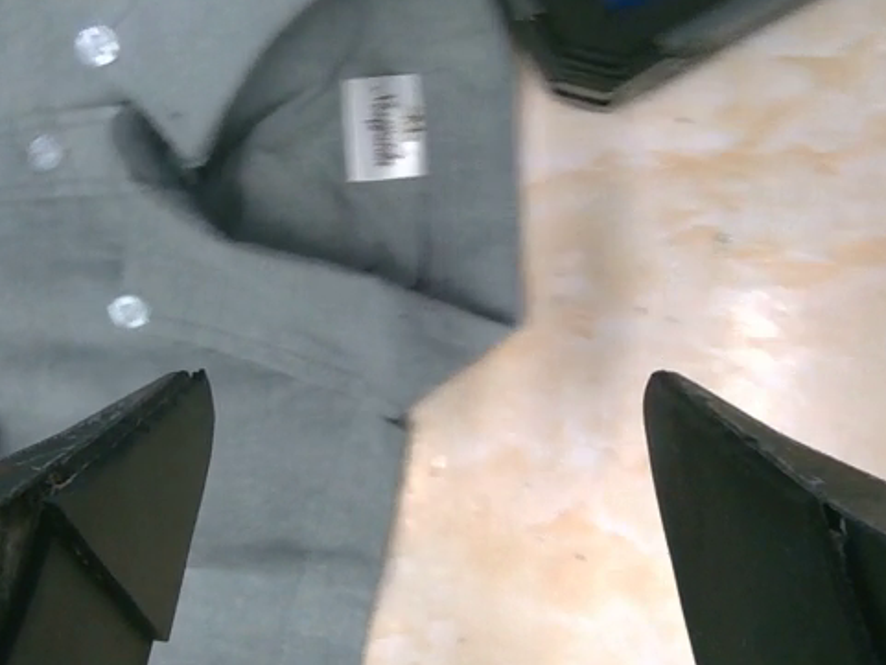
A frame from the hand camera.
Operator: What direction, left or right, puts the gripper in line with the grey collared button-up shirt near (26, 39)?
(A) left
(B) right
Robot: A
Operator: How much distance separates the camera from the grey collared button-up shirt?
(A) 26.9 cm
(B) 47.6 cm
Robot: A
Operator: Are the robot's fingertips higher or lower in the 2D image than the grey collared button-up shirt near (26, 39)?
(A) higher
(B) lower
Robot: B
